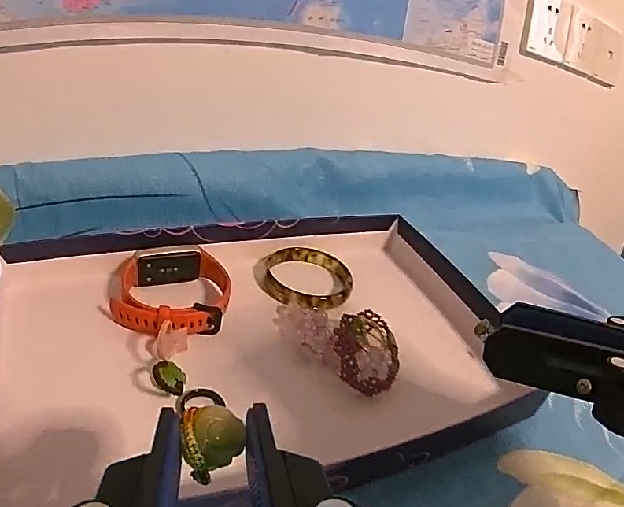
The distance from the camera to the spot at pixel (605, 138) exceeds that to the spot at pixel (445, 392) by 0.400 m.
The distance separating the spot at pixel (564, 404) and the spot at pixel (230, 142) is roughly 0.327 m.
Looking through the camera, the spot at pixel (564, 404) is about 0.282 m away.
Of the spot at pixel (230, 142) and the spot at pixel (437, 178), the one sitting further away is the spot at pixel (437, 178).
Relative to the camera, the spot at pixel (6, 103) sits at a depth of 0.292 m.
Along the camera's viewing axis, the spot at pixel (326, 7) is 0.374 m out.
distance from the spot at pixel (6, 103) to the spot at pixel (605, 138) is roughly 0.802 m
